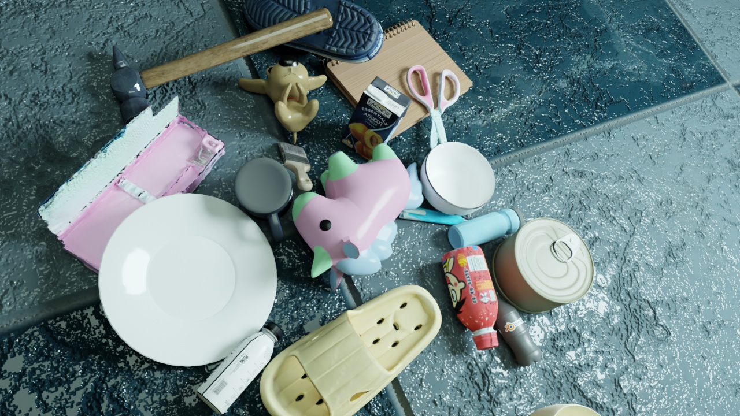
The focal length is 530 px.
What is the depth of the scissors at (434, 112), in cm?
86.4
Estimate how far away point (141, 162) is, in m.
0.61
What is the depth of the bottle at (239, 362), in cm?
62.6
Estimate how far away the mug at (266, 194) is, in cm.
69.2
